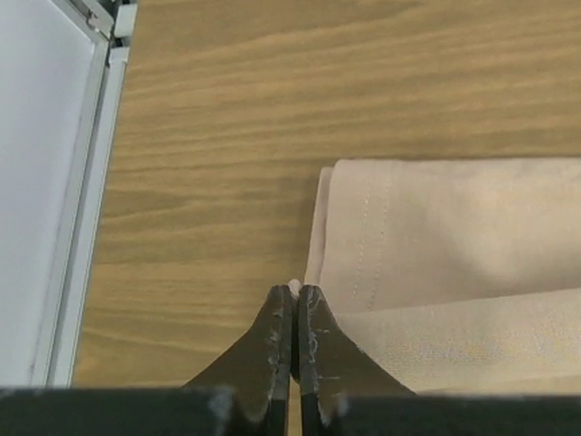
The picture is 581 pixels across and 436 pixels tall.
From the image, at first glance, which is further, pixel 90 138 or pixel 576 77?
pixel 90 138

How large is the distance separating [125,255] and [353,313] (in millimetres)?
114

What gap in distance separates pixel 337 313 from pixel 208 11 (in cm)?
17.4

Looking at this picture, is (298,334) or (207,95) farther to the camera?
(207,95)

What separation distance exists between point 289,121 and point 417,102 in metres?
0.058

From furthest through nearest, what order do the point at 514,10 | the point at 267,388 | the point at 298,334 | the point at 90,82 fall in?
the point at 90,82 > the point at 514,10 > the point at 298,334 > the point at 267,388

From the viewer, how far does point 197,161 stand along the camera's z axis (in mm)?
250

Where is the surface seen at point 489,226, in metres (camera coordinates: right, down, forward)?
(0.075, 0.003, 0.196)

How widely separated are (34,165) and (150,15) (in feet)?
0.340

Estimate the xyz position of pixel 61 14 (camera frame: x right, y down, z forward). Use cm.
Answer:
(-13.5, -12.0, 31.5)

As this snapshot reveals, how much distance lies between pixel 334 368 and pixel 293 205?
0.146 metres

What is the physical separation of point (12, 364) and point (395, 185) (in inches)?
8.33

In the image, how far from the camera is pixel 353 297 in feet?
0.662

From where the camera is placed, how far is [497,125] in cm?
21.4

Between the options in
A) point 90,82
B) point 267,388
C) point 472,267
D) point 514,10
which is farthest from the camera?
point 90,82

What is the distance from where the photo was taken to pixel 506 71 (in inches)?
8.68

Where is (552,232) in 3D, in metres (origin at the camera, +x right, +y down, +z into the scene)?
(0.096, 0.005, 0.190)

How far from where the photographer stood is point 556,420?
3.2cm

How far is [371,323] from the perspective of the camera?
0.191 meters

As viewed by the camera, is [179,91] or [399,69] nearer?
[399,69]

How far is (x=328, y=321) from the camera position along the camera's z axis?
0.113 metres

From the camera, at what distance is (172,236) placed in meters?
0.242

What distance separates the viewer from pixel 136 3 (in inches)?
12.90
